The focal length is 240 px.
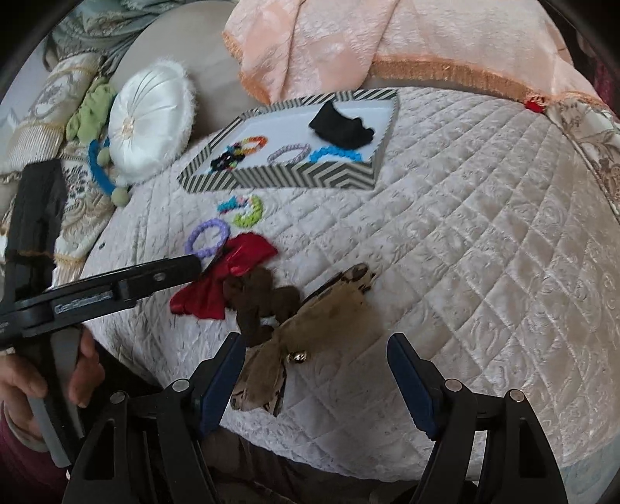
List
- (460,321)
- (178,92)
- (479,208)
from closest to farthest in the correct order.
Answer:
(460,321)
(479,208)
(178,92)

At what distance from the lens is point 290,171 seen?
0.793ft

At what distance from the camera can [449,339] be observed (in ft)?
0.444

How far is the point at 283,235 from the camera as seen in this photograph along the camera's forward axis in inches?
9.06

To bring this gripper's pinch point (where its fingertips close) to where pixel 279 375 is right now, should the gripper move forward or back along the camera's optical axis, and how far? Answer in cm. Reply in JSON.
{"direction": "forward", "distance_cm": 2.9}

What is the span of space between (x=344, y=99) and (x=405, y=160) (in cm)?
20.5

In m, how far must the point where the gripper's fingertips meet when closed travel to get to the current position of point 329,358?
0.040

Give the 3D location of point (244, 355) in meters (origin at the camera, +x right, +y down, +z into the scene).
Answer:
(-0.032, 0.039, 0.107)

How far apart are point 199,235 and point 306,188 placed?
0.148m

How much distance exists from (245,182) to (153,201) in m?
0.313

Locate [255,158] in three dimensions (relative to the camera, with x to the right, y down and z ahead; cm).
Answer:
(-9.0, -18.5, 34.1)

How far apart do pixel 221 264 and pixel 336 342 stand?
0.108 meters

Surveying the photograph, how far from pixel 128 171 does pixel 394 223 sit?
763mm

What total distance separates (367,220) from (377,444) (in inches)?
7.17

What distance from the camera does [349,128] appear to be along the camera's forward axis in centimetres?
25.2

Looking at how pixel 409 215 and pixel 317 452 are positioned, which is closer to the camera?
pixel 317 452

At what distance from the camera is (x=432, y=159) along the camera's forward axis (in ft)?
0.744

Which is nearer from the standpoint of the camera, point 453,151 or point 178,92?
point 453,151

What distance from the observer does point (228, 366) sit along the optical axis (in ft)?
0.295

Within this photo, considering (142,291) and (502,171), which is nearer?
(142,291)

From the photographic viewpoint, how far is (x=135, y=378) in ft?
0.955

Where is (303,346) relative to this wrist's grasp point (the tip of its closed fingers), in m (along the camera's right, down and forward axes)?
(-0.006, 0.007, 0.013)

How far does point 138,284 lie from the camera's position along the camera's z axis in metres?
0.104

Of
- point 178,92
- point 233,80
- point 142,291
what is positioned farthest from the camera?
point 233,80

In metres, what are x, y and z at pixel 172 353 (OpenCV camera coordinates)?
(-0.153, 0.086, 0.220)

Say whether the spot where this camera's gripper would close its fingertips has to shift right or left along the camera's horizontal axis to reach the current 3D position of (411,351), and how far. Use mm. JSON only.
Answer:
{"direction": "right", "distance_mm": 41}

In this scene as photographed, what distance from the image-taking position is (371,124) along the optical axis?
296 millimetres
